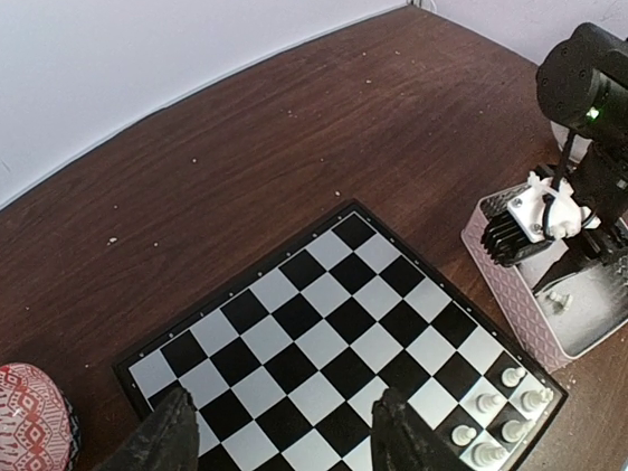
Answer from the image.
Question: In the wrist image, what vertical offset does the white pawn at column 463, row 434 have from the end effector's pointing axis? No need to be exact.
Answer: Down 16 centimetres

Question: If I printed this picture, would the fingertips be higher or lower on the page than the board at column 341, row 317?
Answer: Lower

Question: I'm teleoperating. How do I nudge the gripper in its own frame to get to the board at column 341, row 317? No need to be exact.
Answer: Right 5 centimetres, then down 11 centimetres, then forward 18 centimetres

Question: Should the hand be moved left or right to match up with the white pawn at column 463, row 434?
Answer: Right

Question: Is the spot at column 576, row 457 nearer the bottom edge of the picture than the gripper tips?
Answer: Yes

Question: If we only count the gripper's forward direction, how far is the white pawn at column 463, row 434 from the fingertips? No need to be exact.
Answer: 8 centimetres

